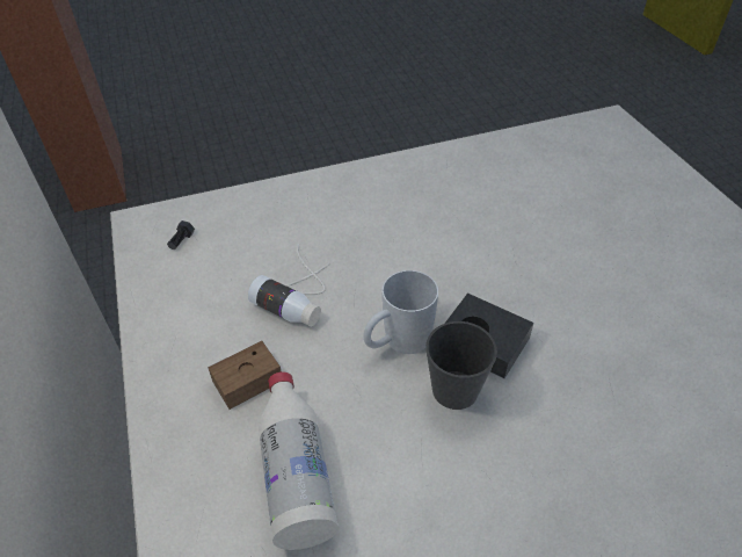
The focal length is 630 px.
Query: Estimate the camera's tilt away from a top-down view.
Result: approximately 44°
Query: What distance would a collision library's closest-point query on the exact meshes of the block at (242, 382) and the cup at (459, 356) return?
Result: approximately 7.3 in
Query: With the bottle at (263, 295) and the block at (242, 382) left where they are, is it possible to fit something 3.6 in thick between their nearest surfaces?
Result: no
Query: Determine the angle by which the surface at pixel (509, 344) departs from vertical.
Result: approximately 90°
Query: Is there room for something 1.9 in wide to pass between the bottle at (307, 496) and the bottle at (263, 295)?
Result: yes
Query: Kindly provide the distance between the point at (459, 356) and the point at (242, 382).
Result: approximately 10.8 in
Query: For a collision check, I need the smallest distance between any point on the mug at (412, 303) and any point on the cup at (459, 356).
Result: approximately 1.1 in
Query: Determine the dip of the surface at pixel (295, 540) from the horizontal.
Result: approximately 90°
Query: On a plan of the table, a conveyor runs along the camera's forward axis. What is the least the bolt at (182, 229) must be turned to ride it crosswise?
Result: approximately 70°
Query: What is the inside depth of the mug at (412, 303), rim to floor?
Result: approximately 3.5 in
